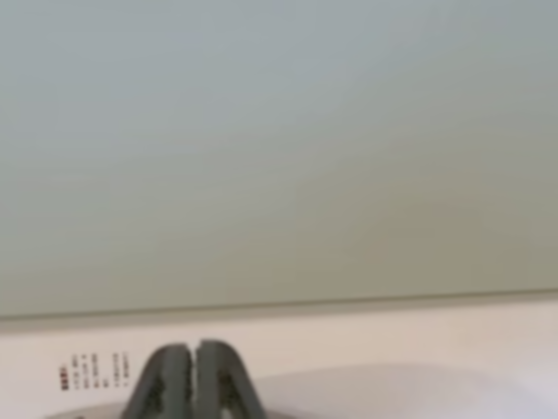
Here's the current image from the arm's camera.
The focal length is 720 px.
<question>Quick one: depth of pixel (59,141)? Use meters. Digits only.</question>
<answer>0.360</answer>
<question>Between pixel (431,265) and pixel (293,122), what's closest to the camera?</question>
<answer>pixel (293,122)</answer>
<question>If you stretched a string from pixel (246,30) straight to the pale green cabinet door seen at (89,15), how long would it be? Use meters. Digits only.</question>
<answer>0.076</answer>
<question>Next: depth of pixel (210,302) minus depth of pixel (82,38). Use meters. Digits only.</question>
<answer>0.082</answer>
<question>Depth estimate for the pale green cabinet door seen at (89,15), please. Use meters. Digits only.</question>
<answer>0.337</answer>
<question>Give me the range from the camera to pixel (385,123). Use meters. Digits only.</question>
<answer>0.399</answer>
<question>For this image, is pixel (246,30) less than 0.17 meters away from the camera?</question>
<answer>nope</answer>
